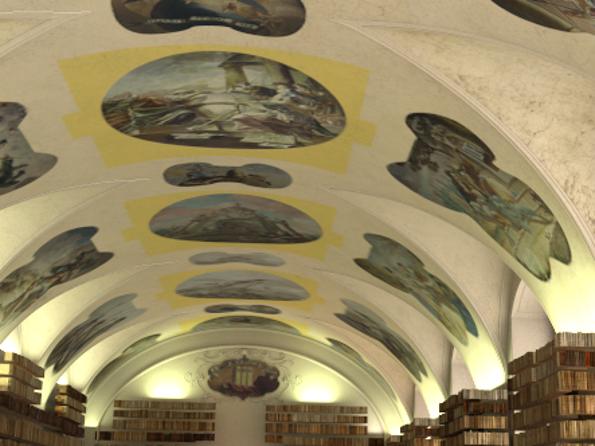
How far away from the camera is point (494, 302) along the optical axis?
2388cm

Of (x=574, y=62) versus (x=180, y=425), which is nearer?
(x=574, y=62)

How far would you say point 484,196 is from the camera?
18.4 m

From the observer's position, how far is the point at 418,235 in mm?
23178

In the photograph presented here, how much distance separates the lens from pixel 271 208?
24.8 m

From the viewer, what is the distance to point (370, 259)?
26.7 meters

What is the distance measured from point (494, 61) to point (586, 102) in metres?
1.40

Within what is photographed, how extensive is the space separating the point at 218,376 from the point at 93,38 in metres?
26.8

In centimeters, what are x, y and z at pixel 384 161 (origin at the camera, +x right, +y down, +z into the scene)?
(144, -101, 1958)

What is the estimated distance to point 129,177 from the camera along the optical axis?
2195 cm

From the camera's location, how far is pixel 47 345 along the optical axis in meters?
31.3

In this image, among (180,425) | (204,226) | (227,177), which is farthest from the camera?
(180,425)

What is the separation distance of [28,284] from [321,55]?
1205 centimetres

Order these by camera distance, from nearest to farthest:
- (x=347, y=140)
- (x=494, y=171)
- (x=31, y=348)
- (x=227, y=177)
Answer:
1. (x=494, y=171)
2. (x=347, y=140)
3. (x=227, y=177)
4. (x=31, y=348)

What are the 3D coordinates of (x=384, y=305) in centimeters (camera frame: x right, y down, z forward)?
(225, 211, 3091)

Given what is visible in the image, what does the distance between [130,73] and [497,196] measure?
579 cm

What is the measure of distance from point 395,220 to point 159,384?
20.0 meters

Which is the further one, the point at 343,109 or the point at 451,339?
the point at 451,339

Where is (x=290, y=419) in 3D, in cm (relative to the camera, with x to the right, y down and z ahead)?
(-22, 648, 4007)

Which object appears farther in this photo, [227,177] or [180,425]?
[180,425]

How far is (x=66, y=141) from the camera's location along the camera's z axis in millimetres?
19067

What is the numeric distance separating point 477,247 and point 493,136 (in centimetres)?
732

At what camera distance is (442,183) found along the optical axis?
19.2 meters
